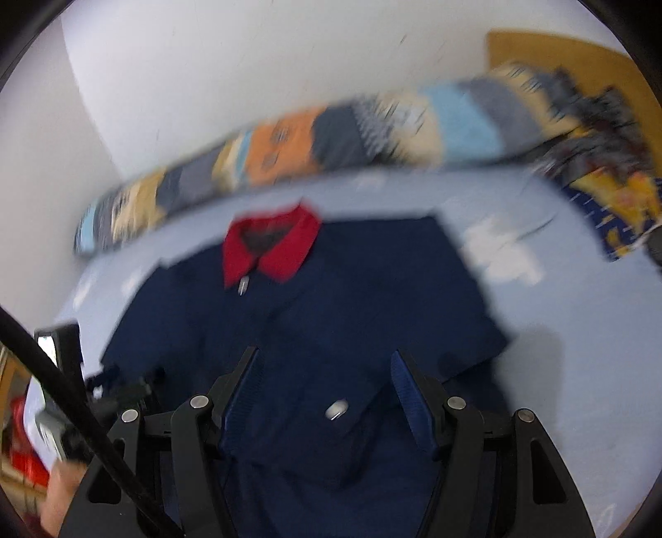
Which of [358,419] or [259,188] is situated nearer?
[358,419]

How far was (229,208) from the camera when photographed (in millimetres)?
569

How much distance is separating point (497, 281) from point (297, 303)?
0.798 ft

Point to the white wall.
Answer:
[248, 62]

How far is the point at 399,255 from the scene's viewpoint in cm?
30.9

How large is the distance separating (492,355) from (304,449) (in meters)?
0.188

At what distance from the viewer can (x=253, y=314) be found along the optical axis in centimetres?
30.7

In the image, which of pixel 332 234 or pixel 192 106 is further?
pixel 192 106

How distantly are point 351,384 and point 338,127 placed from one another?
484mm

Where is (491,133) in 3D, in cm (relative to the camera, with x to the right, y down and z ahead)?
(34.3, -31.3, 37.5)

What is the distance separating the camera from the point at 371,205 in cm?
42.8

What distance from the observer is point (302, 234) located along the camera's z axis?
1.204 feet

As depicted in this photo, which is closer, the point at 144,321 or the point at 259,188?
the point at 144,321

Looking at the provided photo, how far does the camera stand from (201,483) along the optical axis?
4.1 cm

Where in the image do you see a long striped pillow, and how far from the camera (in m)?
[331,137], 0.471 m

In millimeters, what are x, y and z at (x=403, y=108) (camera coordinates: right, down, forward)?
(170, -387, 446)

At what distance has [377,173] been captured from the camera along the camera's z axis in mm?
507

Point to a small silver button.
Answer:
(337,410)

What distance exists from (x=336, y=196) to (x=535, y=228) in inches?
14.48

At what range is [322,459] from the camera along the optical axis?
17.6 centimetres
